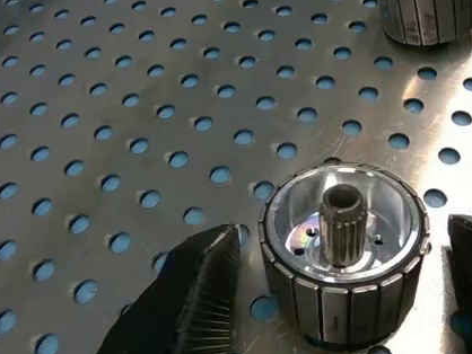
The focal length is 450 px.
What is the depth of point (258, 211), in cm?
12.5
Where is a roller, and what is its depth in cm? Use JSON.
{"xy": [346, 250], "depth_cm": 8.9}
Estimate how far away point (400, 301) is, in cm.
9.3
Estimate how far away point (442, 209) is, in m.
0.120
